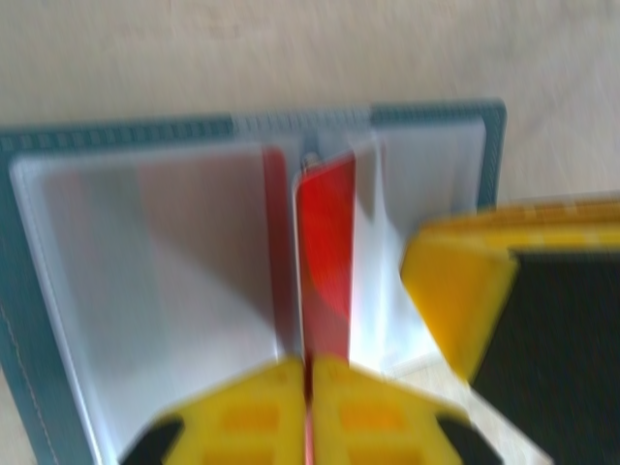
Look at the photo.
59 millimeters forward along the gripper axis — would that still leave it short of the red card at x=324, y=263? no
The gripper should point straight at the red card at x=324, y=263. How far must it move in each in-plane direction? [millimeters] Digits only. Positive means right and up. +5, +18
